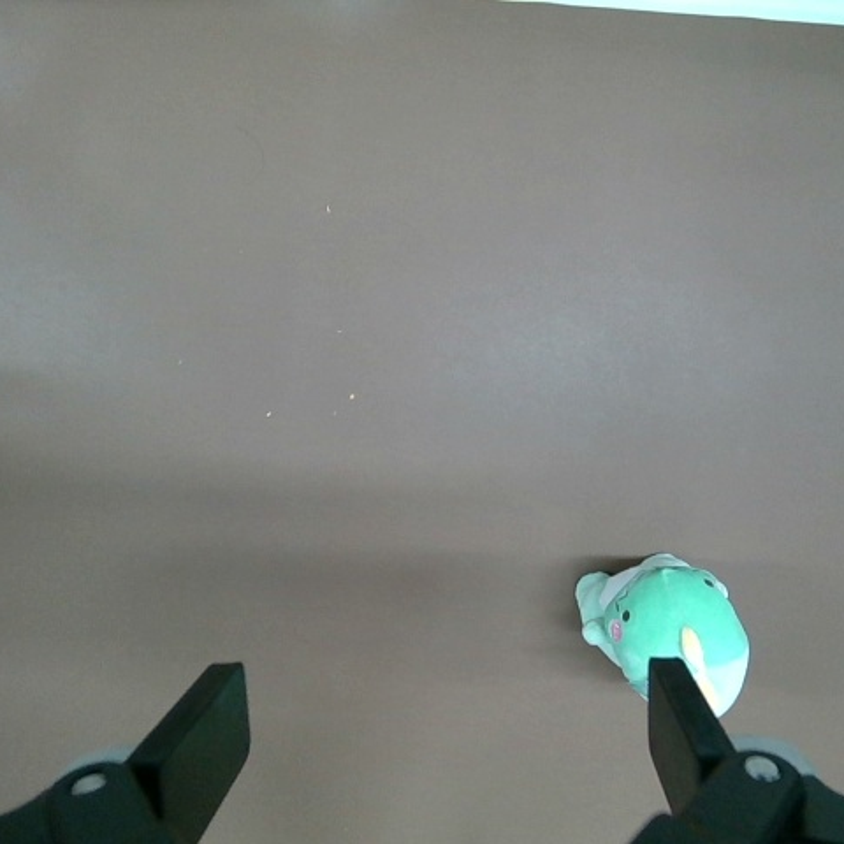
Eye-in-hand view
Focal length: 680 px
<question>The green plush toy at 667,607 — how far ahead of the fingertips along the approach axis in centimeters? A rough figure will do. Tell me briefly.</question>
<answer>32 centimetres from the fingertips.</answer>
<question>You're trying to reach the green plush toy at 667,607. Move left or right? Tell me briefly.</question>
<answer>Right.</answer>
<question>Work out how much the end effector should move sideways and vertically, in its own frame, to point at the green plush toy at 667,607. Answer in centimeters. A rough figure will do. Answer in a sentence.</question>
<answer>You'd move 14 centimetres right and 11 centimetres down.</answer>
